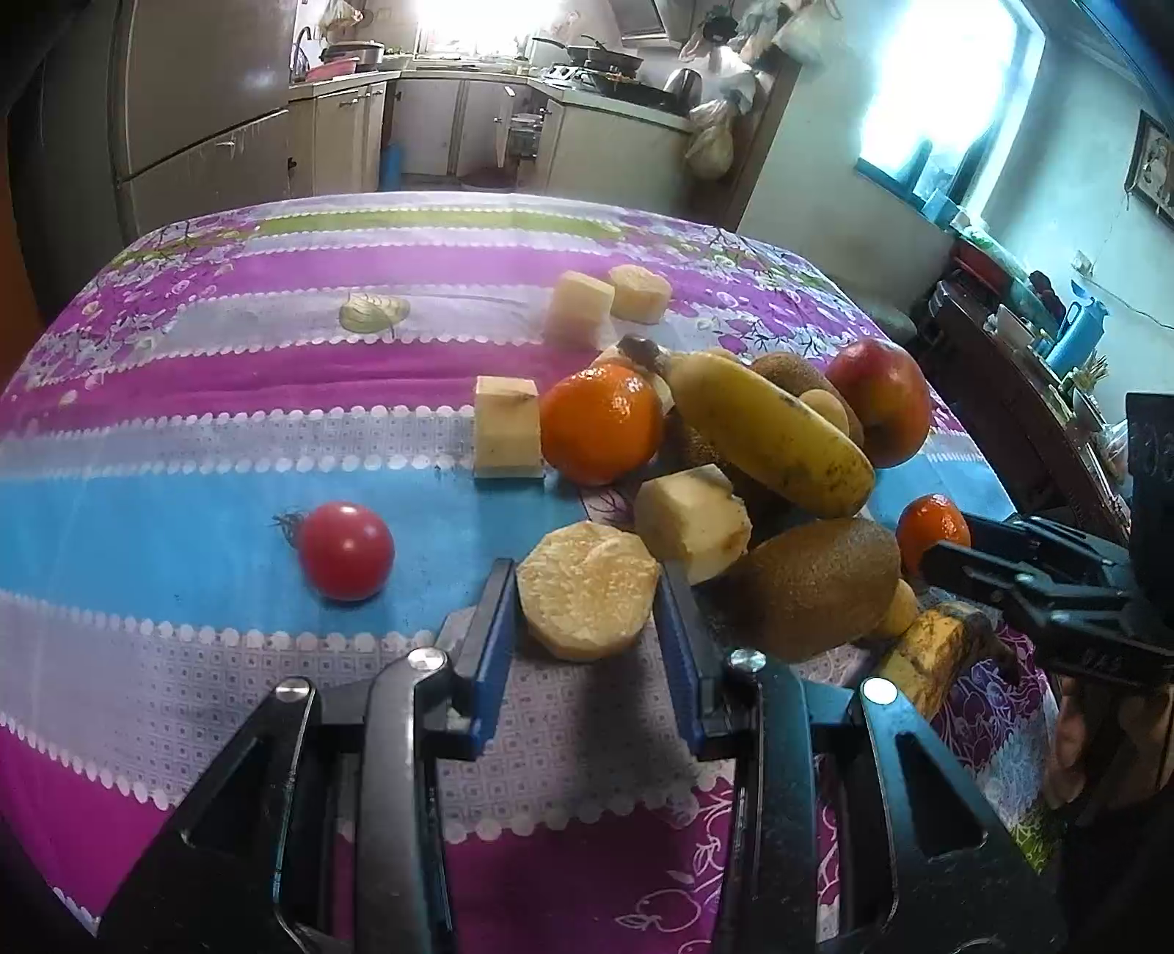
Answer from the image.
Q1. Drag the red apple horizontally toward the nearest side edge of the frame. Which of its sides is at the front, right or left?
A1. Right.

Q2. To slide the red apple toward the centre of the photo, which side of it should I push, right or left?
A2. Right.

Q3. First claim: the brown kiwi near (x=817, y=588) is closer to the camera than the red apple. Second claim: the red apple is closer to the camera than the brown kiwi. Which should be accepted, the first claim or the second claim?
A3. The first claim.

Q4. Where would you grab the brown kiwi, its left or right side, to pull it in toward the middle of the image?
A4. Left.

Q5. If the robot grabbed at the view's centre and missed the brown kiwi, which way should the next attempt move, right or left?
A5. Right.

